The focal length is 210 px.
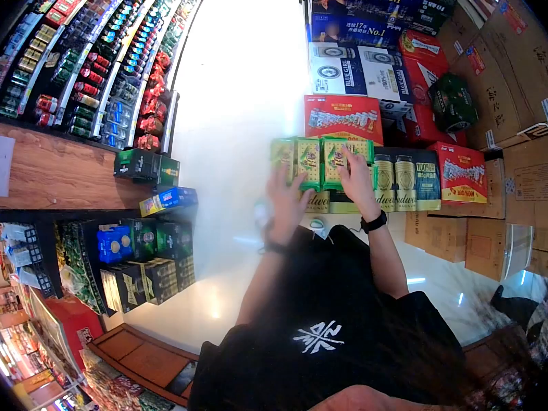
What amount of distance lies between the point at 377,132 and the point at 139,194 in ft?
4.973

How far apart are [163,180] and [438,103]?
175.3 centimetres

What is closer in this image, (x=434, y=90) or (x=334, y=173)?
(x=334, y=173)

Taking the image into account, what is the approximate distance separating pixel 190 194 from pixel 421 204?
1.448 meters

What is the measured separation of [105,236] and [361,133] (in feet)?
4.525

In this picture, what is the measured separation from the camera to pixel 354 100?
2.131 feet

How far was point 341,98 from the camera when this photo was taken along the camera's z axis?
0.654 m

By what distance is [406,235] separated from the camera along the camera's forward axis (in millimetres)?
1264

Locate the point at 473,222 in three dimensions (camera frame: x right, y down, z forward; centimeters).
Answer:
(94.1, 7.8, 65.0)

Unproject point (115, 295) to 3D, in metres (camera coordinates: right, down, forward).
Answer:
(-0.885, 0.500, 0.847)

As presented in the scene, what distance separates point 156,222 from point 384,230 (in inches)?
55.45

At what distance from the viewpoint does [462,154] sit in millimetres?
520

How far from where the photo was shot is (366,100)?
0.643m

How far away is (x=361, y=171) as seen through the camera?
44.4cm

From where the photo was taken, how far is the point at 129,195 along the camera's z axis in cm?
126.9

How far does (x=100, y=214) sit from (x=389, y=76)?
174.5 centimetres

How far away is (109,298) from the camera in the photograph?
0.853m

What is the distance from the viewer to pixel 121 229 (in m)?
1.039

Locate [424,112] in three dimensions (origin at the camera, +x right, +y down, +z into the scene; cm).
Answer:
(58.3, -36.1, 60.2)
